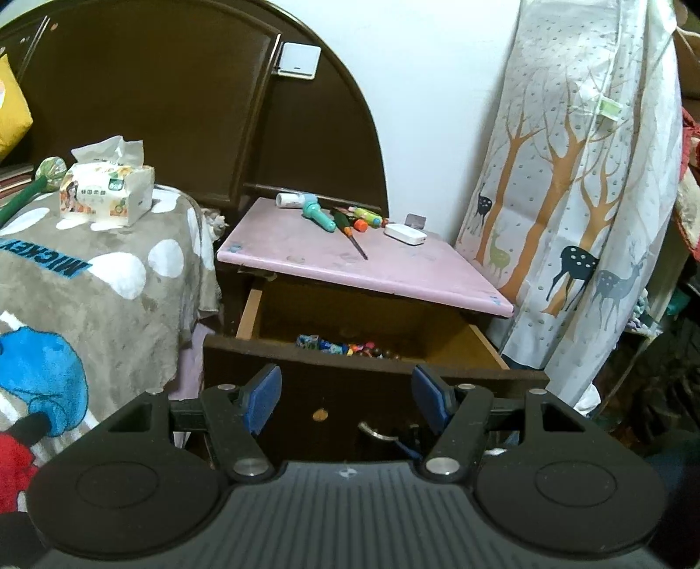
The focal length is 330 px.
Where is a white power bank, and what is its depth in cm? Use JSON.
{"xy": [399, 232], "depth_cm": 66.7}
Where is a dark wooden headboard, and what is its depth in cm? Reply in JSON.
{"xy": [180, 75], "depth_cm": 48.3}
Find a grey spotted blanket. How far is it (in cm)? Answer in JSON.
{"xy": [100, 305], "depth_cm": 24.8}
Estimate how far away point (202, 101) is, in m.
0.51
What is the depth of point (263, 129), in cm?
64.0
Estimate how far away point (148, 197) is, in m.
0.41
